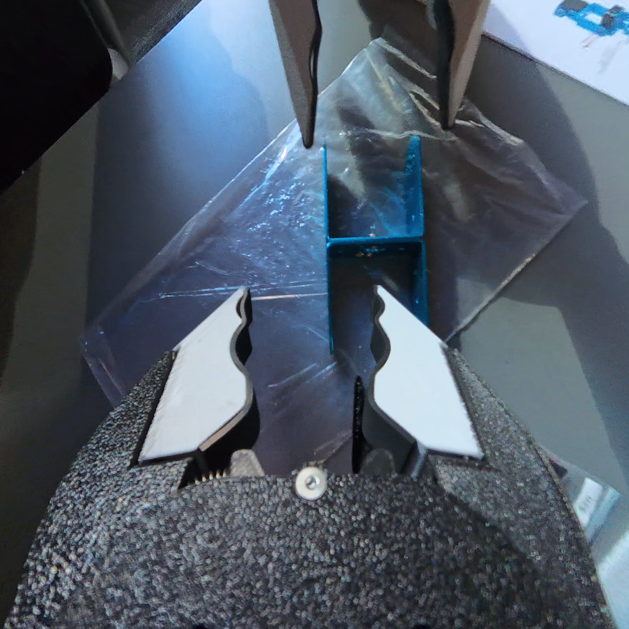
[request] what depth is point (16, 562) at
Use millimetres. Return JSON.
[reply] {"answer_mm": 175}
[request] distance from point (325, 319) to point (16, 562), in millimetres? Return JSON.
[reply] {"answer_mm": 260}
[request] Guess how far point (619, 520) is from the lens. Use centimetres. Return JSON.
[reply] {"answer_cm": 15.9}
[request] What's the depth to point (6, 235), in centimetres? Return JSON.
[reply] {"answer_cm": 18.6}
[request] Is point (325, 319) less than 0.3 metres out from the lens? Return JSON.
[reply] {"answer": true}
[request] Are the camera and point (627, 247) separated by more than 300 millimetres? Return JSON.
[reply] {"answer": false}
